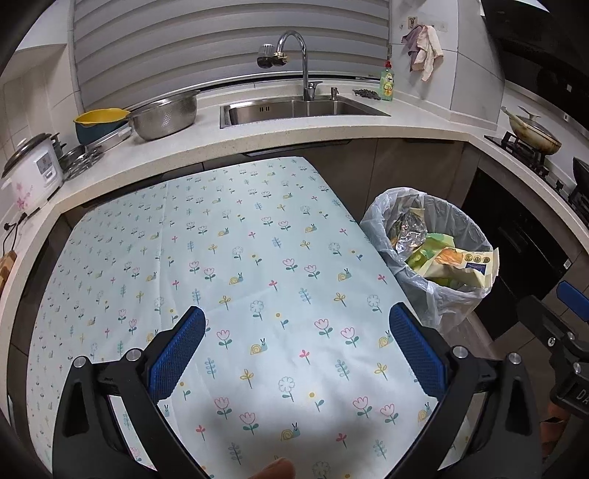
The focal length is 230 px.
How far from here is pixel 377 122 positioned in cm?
58.2

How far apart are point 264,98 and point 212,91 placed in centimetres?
25.3

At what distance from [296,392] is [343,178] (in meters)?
0.614

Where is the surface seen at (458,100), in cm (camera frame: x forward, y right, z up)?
(68.8, 75.2, 64.0)

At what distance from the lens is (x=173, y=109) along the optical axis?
533mm

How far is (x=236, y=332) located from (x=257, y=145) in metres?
0.435

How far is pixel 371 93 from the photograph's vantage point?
91.2 cm

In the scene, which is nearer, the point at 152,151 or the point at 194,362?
the point at 194,362

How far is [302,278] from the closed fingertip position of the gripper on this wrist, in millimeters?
151

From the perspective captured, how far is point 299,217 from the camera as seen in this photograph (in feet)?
1.199

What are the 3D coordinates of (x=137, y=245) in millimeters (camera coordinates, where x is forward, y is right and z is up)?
(335, -283, -11)

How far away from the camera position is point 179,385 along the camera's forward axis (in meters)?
0.180

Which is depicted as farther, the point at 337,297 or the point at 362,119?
the point at 362,119

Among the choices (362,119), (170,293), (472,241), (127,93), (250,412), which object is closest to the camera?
(250,412)

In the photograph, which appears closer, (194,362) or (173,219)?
(194,362)

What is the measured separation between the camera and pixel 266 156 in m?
0.542

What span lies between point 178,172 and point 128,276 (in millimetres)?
314

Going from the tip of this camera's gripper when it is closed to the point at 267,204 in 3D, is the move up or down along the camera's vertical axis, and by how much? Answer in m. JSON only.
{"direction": "up", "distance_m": 0.096}

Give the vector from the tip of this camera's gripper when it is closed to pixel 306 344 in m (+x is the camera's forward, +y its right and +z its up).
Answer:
(0.088, 0.012, -0.075)

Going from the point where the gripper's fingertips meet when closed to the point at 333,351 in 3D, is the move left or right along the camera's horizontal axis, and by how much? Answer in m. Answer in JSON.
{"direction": "right", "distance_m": 0.040}

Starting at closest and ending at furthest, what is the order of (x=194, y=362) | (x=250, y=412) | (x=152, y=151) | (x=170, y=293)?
(x=250, y=412) → (x=194, y=362) → (x=170, y=293) → (x=152, y=151)

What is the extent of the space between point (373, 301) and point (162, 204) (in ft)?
1.448

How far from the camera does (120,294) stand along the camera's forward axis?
10.24 inches

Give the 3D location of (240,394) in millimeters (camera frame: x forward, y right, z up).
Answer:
(180, -54, -152)

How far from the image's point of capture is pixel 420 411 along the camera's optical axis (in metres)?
0.151

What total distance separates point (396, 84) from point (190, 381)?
1.463 meters

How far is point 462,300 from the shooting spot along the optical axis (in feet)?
0.792
